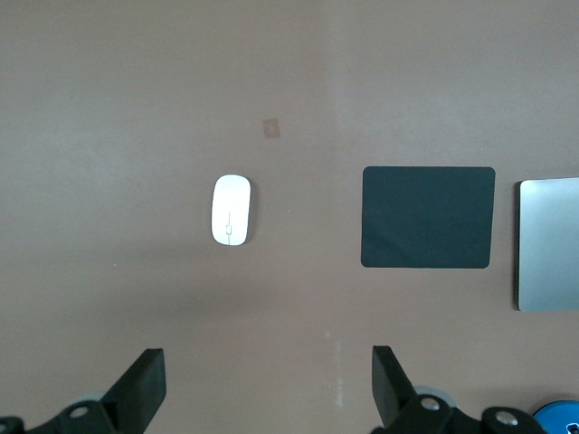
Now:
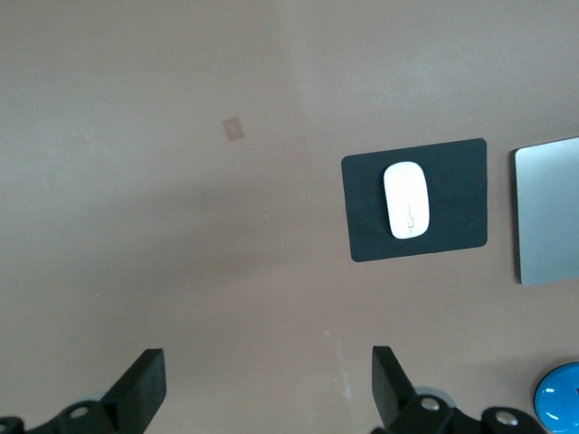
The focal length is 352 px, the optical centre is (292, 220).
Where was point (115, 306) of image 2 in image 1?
[129, 279]
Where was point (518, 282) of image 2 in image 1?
[516, 309]
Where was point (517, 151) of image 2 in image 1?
[522, 183]
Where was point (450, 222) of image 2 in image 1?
[456, 241]
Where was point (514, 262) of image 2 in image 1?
[513, 288]
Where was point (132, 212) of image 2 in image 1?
[165, 190]
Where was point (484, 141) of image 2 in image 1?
[493, 170]
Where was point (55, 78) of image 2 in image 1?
[124, 63]
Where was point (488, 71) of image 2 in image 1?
[500, 110]
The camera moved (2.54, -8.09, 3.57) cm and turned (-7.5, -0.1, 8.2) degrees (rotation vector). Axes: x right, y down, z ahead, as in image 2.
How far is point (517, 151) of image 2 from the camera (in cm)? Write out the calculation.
Same point in image 1: (522, 183)
Lens distortion: small
Without the rotation = (522, 183) rotated by (7.5, 0.1, -8.2) degrees = (518, 102)
Shift in y = 102 − 151 = -49 px
Pixels from centre = 102 − 220 = -118 px
Depth = (focal length × move down − pixels from centre × move ahead) / shift = (352 × (-8.09) − (-118) × 3.57) / (-49) = (-2847.68 − (-421.26)) / (-49) = -2426.42 / (-49) = 49.5 cm
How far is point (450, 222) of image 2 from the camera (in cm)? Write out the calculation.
Same point in image 1: (456, 241)
Lens distortion: small
Without the rotation = (456, 241) rotated by (7.5, 0.1, -8.2) degrees = (456, 171)
Shift in y = 171 − 222 = -51 px
Pixels from centre = 171 − 220 = -49 px
Depth = (focal length × move down − pixels from centre × move ahead) / shift = (352 × (-8.09) − (-49) × 3.57) / (-51) = (-2847.68 − (-174.93)) / (-51) = -2672.75 / (-51) = 52.4 cm
